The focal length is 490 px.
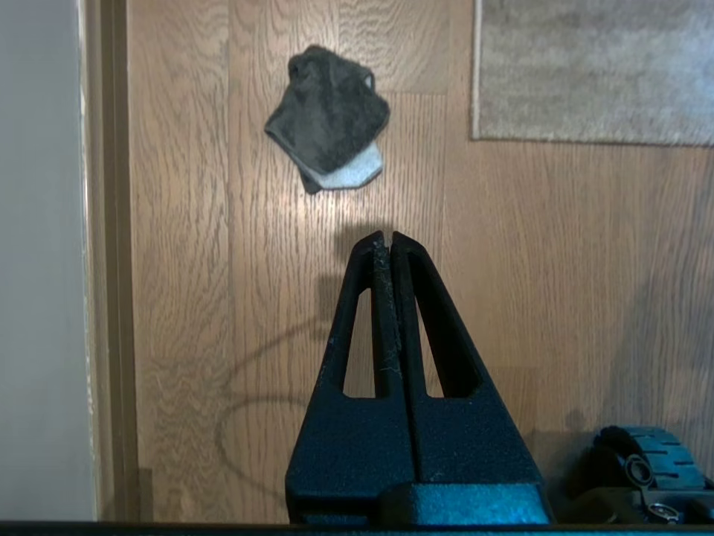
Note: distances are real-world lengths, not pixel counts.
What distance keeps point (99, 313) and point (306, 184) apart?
267 mm

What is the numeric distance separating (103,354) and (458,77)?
1.665 feet

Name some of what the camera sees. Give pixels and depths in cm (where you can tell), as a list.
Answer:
- base wheel (651, 455)
- cloth (329, 115): 52.3 cm

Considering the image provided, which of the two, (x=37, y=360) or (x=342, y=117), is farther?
(x=342, y=117)

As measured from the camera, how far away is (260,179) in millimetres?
575

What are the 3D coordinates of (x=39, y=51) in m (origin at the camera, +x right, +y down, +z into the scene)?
(-0.276, -0.187, 0.415)

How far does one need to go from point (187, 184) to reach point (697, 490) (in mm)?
634

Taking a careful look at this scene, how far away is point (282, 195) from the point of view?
57.8 cm

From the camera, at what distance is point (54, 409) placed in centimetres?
45.6

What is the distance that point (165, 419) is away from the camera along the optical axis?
59.8 cm

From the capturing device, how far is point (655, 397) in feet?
2.015

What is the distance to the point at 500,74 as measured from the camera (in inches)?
22.22

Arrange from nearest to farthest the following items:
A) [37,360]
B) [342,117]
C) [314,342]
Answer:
1. [37,360]
2. [342,117]
3. [314,342]

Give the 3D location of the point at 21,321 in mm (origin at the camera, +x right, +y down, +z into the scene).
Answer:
(-283, 46, 401)

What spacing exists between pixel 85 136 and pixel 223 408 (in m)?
0.346

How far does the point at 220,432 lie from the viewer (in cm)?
60.2

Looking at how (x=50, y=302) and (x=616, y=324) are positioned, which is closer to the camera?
(x=50, y=302)

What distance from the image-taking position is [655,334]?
0.607m
